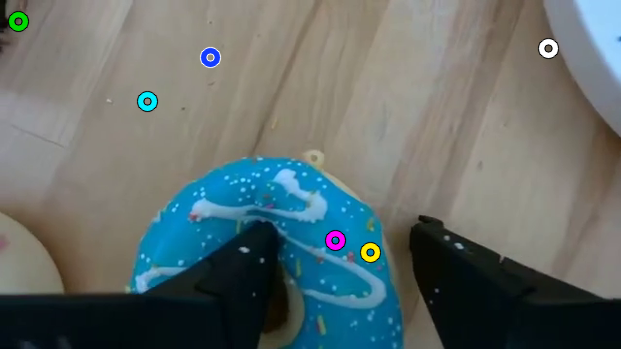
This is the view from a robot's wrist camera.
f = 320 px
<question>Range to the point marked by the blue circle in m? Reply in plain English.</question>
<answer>It's roughly 0.095 m from the lens.</answer>
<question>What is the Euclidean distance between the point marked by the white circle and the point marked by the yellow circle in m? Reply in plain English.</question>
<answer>0.078 m</answer>
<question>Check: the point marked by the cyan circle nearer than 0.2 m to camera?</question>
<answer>Yes</answer>
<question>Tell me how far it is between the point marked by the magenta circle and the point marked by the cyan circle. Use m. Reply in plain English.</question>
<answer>I get 0.070 m.</answer>
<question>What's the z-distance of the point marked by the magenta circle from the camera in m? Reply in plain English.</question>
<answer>The depth is 0.080 m.</answer>
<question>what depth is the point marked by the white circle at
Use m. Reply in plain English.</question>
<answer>That's 0.089 m.</answer>
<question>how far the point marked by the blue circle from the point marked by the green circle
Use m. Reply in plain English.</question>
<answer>0.061 m</answer>
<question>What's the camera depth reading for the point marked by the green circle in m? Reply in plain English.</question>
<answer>Estimated at 0.097 m.</answer>
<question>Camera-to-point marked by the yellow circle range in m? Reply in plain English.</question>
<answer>I'd estimate 0.081 m.</answer>
